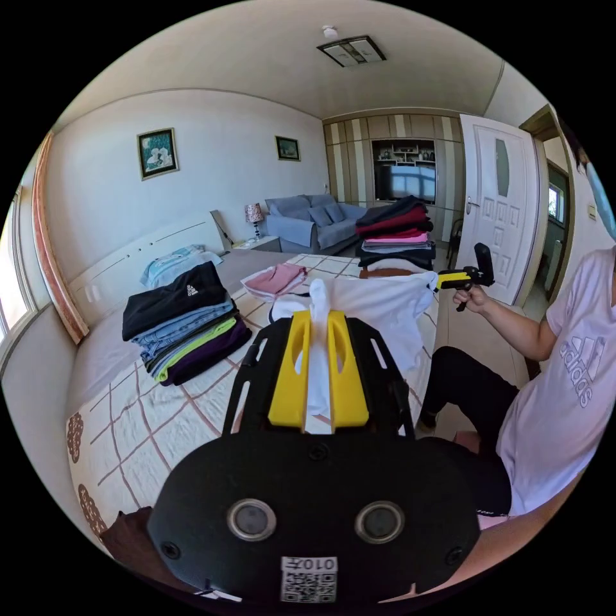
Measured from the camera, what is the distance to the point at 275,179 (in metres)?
2.609

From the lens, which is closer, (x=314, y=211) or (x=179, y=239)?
(x=179, y=239)

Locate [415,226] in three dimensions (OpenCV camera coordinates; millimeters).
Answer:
(479, -399, 675)

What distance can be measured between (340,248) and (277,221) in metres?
1.086

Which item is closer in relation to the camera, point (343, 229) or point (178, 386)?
point (178, 386)

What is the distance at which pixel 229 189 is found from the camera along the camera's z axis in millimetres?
2090

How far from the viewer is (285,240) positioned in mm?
2545

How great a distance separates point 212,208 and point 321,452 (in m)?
2.817

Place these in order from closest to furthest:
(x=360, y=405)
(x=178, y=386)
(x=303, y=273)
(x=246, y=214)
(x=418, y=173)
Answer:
(x=360, y=405) → (x=178, y=386) → (x=303, y=273) → (x=246, y=214) → (x=418, y=173)

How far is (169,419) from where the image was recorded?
0.420 meters

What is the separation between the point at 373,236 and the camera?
2.647 feet

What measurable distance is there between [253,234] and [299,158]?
1.994 meters

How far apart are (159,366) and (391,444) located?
0.733 meters

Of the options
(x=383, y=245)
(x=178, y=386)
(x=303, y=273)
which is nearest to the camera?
(x=178, y=386)

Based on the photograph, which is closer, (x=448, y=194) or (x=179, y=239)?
(x=179, y=239)

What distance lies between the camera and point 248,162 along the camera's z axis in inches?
83.22

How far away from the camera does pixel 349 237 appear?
3072 mm

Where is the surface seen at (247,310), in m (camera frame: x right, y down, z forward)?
(-0.326, -0.018, 0.903)

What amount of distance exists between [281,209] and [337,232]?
0.988 meters

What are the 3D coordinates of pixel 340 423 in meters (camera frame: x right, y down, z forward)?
(0.012, 0.042, 0.060)

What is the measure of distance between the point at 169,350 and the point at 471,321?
96.95 inches

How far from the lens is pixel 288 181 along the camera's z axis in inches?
111.41

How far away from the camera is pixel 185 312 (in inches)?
20.00
